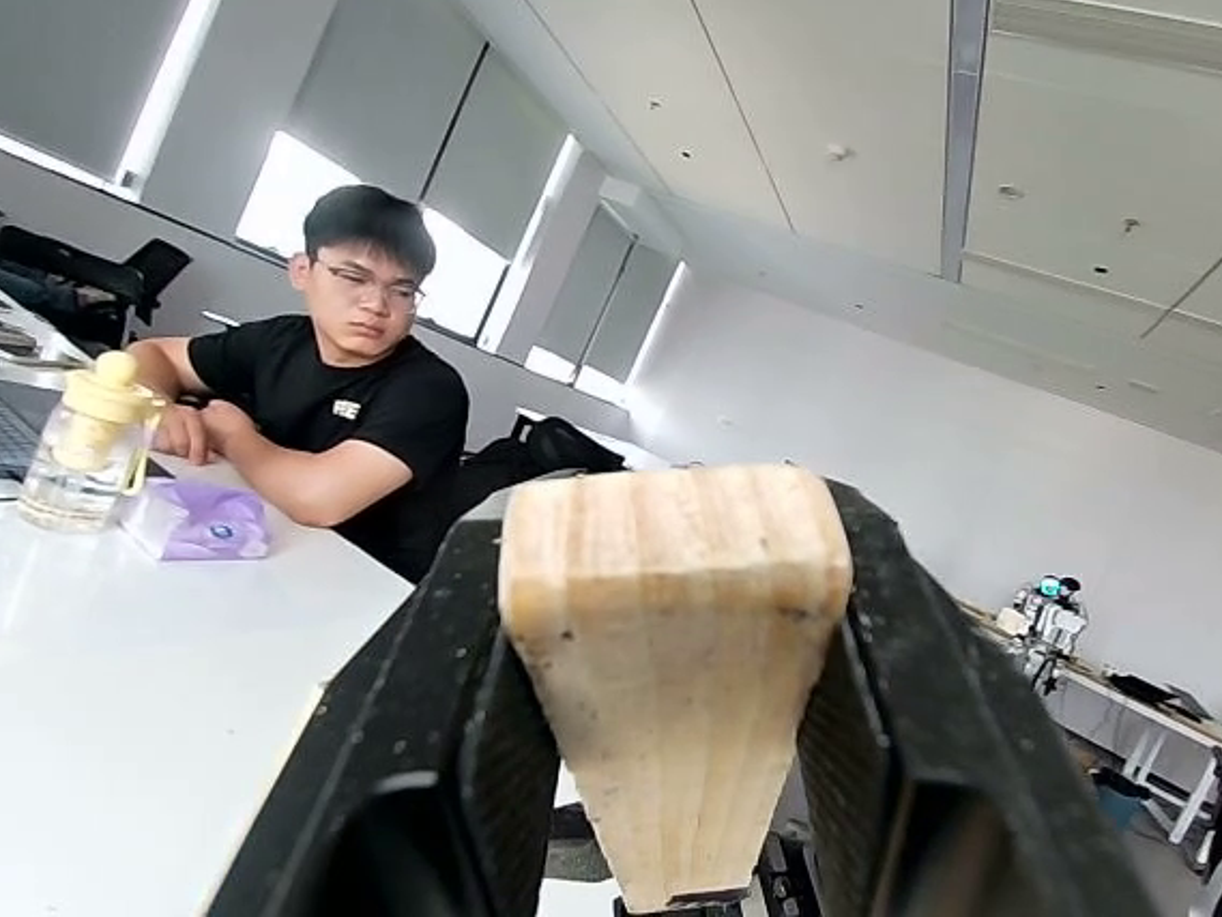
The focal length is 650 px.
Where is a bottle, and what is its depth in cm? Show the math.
Location: (91, 445)
Edge pixels: (66, 526), (132, 354)
Apparent span = sqrt((132 - 66)^2 + (526 - 354)^2) = 184 px
Real span ≈ 18.5 cm
Depth = focal length * real span / apparent span = 650 * 18.5 / 184 = 65.4 cm
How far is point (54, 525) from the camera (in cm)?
64.7
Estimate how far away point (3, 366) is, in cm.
96.0
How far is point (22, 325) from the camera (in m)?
1.18
